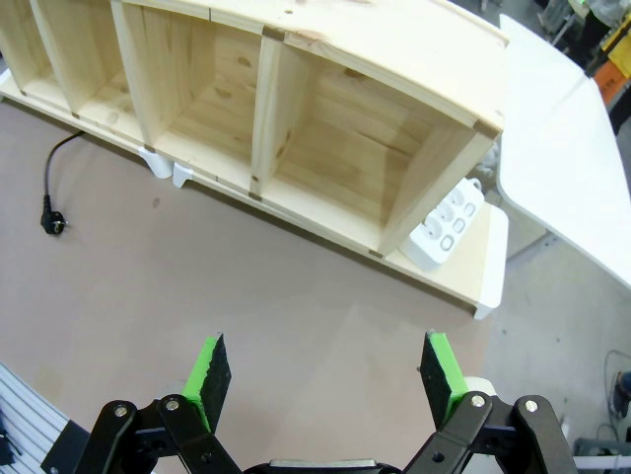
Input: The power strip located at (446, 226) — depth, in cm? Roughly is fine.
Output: 51 cm.
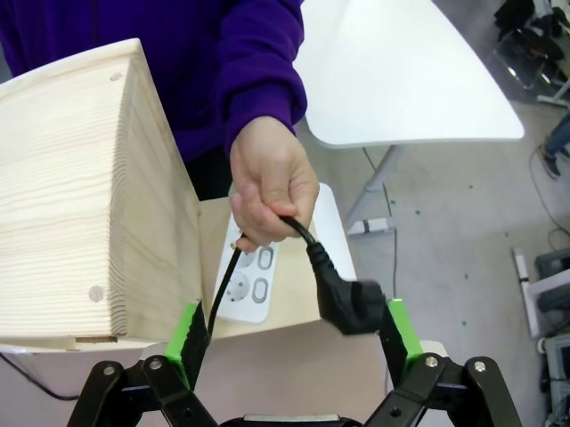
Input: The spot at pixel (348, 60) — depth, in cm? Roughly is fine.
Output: 69 cm.
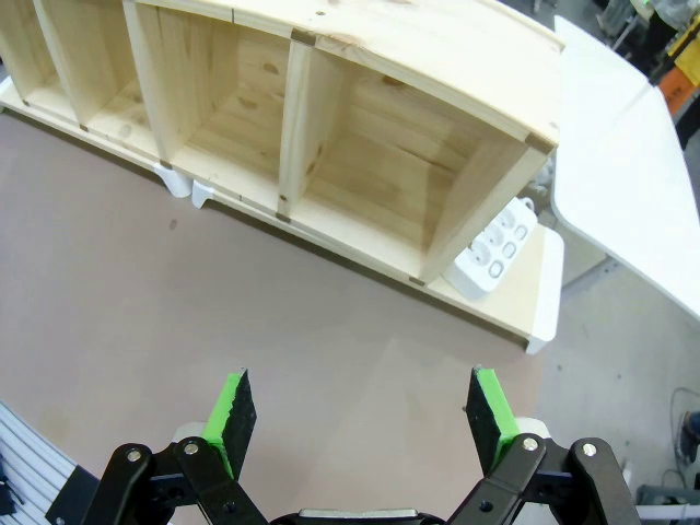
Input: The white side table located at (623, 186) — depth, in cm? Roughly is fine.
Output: 81 cm.
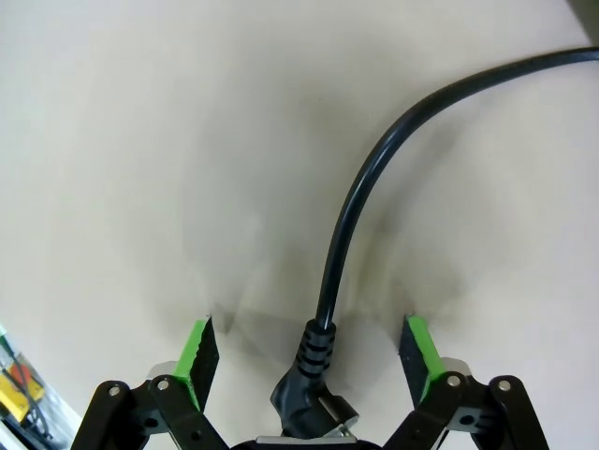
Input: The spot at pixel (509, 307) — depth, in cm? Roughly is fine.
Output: 14 cm.
